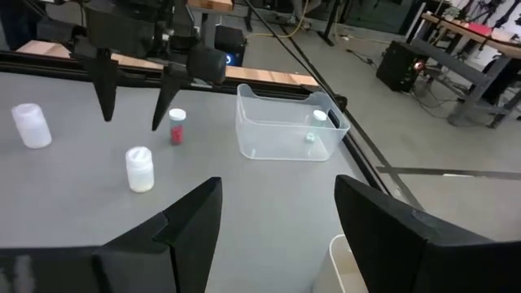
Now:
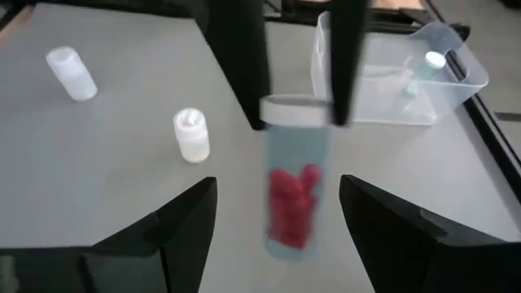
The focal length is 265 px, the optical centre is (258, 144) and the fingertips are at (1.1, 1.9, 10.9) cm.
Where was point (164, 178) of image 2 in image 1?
[114, 205]
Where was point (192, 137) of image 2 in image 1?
[142, 167]
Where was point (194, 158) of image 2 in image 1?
[142, 187]
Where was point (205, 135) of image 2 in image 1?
[151, 167]
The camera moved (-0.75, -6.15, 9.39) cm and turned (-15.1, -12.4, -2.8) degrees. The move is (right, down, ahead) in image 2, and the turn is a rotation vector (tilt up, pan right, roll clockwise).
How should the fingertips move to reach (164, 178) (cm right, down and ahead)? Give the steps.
In image 1: (114, 205)
Lens distortion: small
Corrected for the turn = (114, 205) rotated by (15.1, 12.4, 2.8) degrees = (183, 127)
Parallax in y = 127 - 178 = -51 px
Pixels from centre = 127 - 144 = -17 px
Depth = (focal length · move down - pixels from centre · move ahead) / parallax = (265 · (-6.15) - (-17) · 9.39) / (-51) = (-1629.75 - (-159.63)) / (-51) = -1470.12 / (-51) = 28.8 cm
Right of the camera = (x - centre x) · depth / focal length = (164 - 258) · 28.8 / 265 = -10.2 cm
Down from the camera = (y - centre y) · depth / focal length = (178 - 144) · 28.8 / 265 = 3.7 cm
Offset = (right, down, depth) - fingertips = (-10.2, 3.7, 28.8) - (1.1, 1.9, 10.9) = (-11.3, 1.8, 17.9) cm
Is that point where the fingertips would close? no
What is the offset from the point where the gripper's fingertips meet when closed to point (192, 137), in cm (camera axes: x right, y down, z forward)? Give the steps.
In image 1: (142, 167)
Lens distortion: small
Corrected for the turn = (142, 167) rotated by (15.1, 12.4, 2.8) degrees = (205, 93)
Parallax in y = 93 - 137 = -44 px
Pixels from centre = 93 - 144 = -51 px
Depth = (focal length · move down - pixels from centre · move ahead) / parallax = (265 · (-6.15) - (-51) · 9.39) / (-44) = (-1629.75 - (-478.89)) / (-44) = -1150.86 / (-44) = 26.2 cm
Right of the camera = (x - centre x) · depth / focal length = (192 - 258) · 26.2 / 265 = -6.5 cm
Down from the camera = (y - centre y) · depth / focal length = (137 - 144) · 26.2 / 265 = -0.7 cm
Offset = (right, down, depth) - fingertips = (-6.5, -0.7, 26.2) - (1.1, 1.9, 10.9) = (-7.6, -2.6, 15.3) cm
Is that point where the fingertips would close? no
